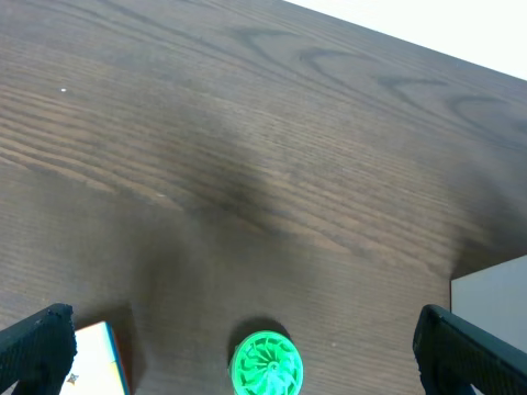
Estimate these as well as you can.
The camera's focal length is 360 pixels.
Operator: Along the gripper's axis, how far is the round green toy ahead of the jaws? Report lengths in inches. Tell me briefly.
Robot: Roughly 4.1 inches.
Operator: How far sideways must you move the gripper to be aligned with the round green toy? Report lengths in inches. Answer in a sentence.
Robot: It comes to 0.8 inches to the right.
